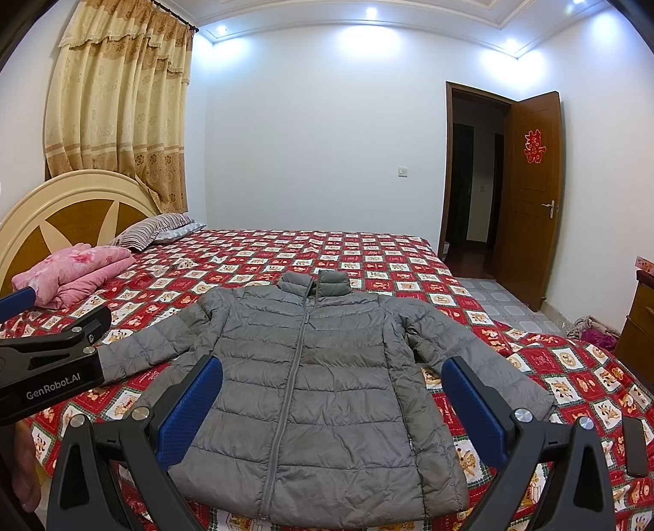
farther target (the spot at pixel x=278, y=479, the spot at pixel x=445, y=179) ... The spot at pixel x=445, y=179.
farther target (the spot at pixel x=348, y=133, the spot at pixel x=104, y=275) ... The spot at pixel x=348, y=133.
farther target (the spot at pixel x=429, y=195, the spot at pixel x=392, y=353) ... The spot at pixel x=429, y=195.
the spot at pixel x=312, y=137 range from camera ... 2.3 metres.
